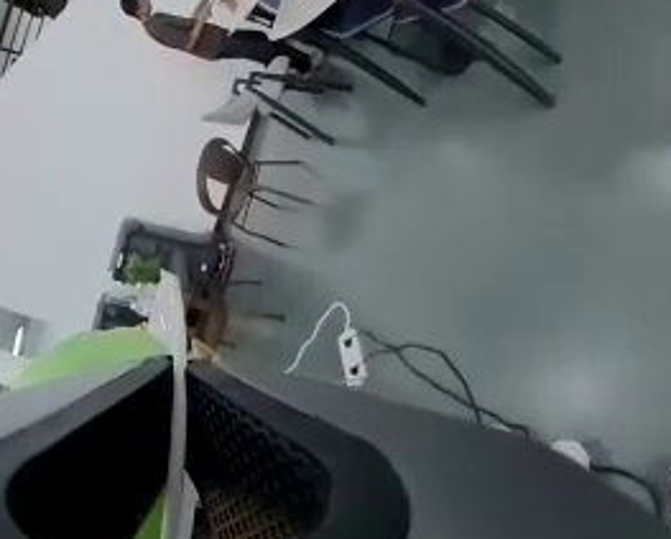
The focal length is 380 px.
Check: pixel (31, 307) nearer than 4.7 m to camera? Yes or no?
yes
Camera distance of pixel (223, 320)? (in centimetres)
238.2 cm
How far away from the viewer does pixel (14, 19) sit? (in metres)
3.360 m
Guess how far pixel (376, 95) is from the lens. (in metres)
1.977 m
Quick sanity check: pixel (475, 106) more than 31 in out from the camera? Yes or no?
yes
